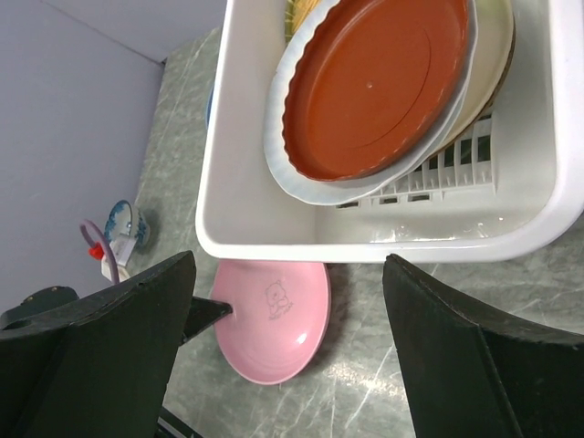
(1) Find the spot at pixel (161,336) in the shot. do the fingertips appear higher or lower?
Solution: higher
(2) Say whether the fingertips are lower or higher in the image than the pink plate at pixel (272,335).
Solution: higher
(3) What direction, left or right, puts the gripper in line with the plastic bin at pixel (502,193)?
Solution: right
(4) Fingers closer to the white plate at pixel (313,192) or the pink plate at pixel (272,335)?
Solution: white plate
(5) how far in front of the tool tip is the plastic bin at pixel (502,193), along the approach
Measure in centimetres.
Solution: 12.6
